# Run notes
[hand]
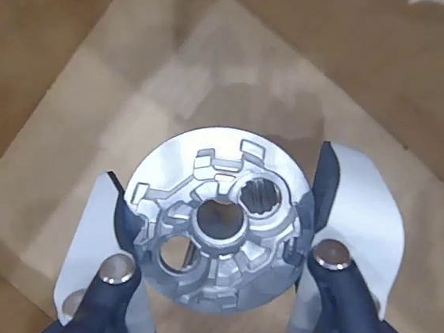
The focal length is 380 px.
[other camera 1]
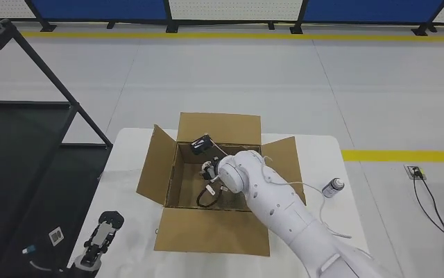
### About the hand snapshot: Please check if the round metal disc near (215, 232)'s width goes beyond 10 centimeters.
No.

